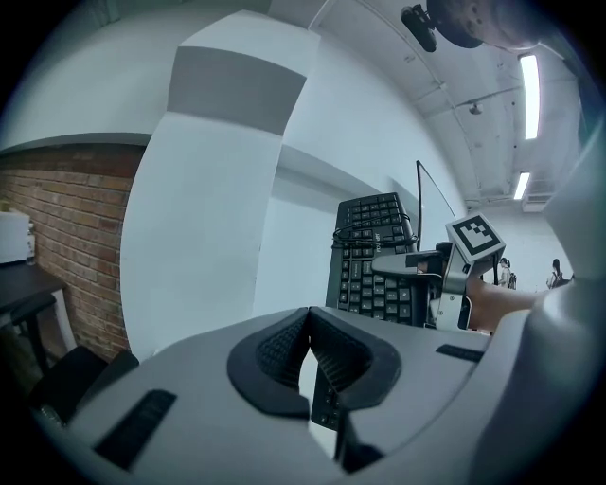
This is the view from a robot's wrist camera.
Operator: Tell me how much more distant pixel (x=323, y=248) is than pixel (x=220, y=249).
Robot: 35.1 cm
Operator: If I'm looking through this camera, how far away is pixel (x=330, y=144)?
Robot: 52.1 cm
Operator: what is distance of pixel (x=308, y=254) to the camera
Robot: 66.6 cm
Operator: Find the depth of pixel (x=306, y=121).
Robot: 47.1 cm
